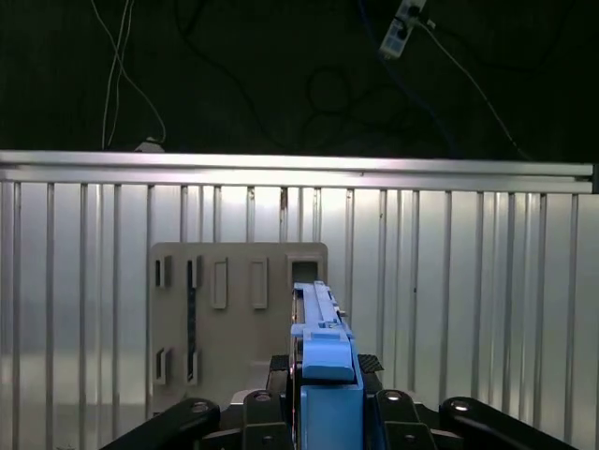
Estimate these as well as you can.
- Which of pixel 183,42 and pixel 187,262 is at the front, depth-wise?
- Pixel 187,262
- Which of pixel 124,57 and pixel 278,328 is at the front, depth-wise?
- Pixel 278,328
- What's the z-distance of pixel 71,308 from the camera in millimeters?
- Approximately 442 mm
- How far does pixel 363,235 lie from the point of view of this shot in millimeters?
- Approximately 450 mm
